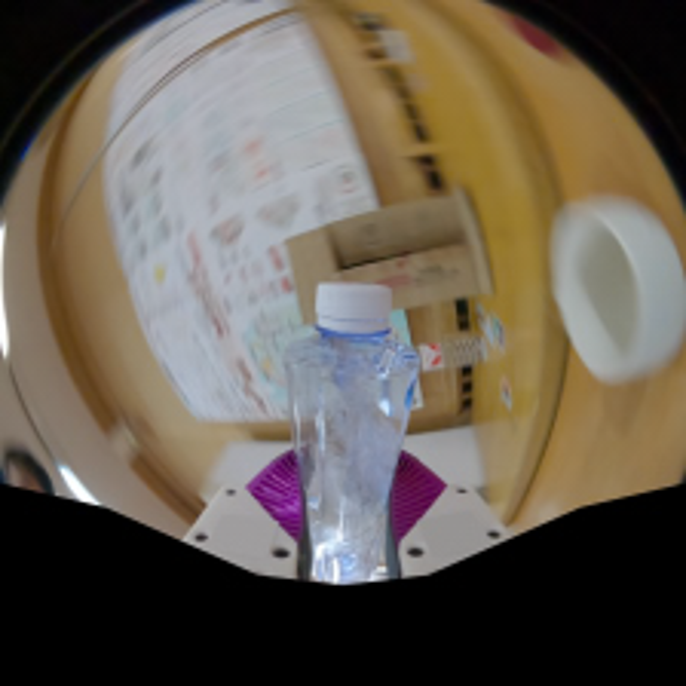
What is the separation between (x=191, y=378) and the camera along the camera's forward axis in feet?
3.68

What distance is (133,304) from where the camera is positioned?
1004 mm

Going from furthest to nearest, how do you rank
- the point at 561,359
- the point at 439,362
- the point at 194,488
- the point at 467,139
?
the point at 194,488 > the point at 439,362 > the point at 467,139 > the point at 561,359

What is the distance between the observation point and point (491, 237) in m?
0.36

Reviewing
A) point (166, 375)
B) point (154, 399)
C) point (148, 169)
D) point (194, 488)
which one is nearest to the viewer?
point (148, 169)

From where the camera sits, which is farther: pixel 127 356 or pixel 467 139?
pixel 127 356

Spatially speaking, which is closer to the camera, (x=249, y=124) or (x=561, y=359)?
(x=561, y=359)

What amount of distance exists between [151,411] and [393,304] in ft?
5.60

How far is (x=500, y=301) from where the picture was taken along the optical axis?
1.278 ft

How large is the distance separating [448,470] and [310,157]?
1.02m

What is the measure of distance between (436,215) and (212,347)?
931 millimetres

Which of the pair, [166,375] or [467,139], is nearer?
[467,139]

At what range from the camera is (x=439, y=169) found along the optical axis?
21.70 inches

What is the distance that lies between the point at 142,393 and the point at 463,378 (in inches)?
70.15

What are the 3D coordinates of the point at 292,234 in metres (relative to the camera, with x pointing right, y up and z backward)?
(-0.149, 0.315, -0.731)

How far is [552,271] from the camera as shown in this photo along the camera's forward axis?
0.21 meters

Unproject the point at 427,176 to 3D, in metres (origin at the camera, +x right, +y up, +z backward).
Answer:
(0.226, 0.447, -0.595)

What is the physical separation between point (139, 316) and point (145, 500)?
2250mm

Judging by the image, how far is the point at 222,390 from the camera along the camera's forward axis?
1.11 metres

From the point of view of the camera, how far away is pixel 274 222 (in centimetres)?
72.3

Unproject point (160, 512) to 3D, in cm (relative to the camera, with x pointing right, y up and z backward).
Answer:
(-202.1, -189.1, -191.3)

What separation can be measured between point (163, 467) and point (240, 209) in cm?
231.9

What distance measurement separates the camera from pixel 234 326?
3.048 ft
